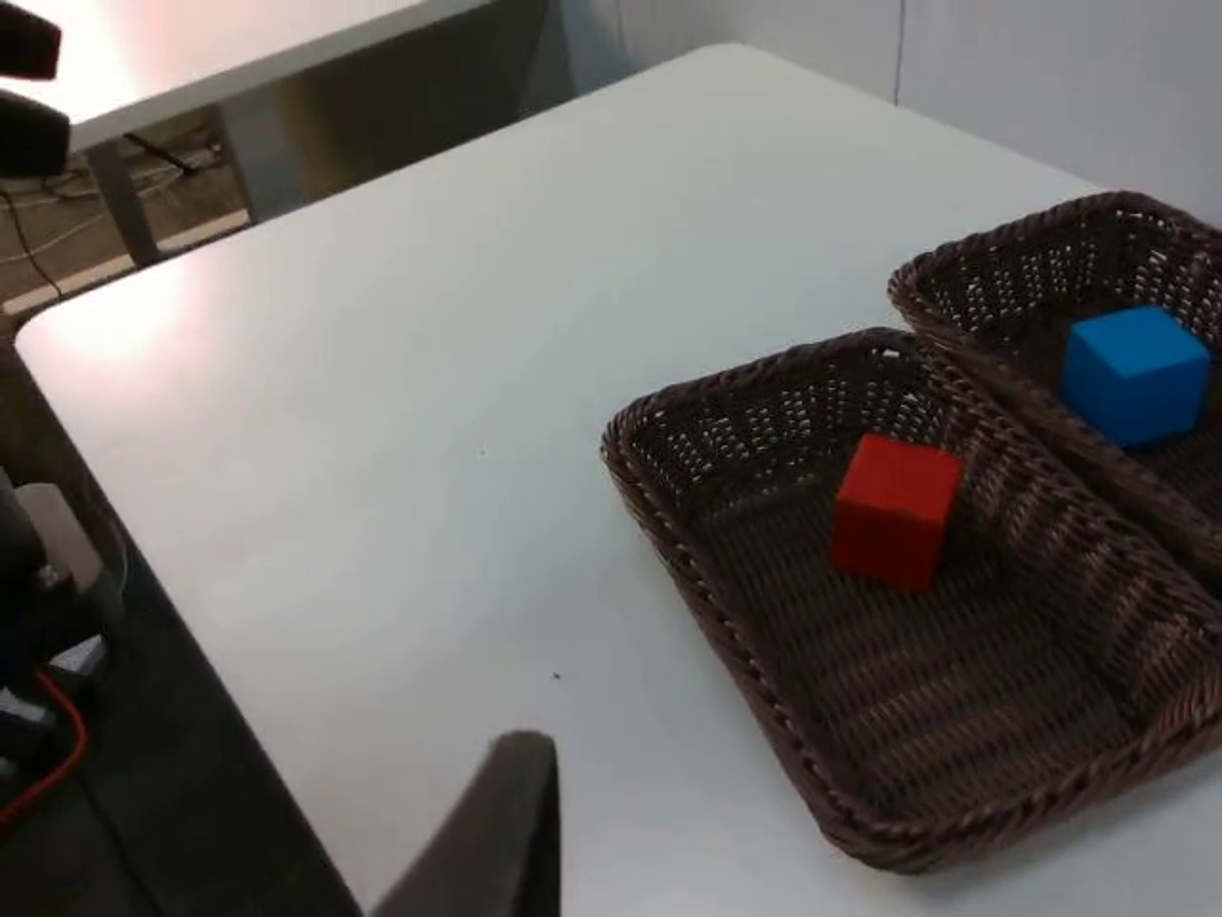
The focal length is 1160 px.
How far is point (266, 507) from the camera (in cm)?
67.7
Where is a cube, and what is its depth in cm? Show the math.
Position in the image: (1135, 373)
Endpoints: (1136, 308), (1136, 446)
Size in pixels = 446 − 308 = 138 px
Actual size ≈ 7.3 cm
Distance from the camera = focal length × actual size ÷ size in pixels = 1160 × 7.3 ÷ 138 = 61.4 cm
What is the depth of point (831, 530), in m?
0.600
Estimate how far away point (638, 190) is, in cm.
90.9
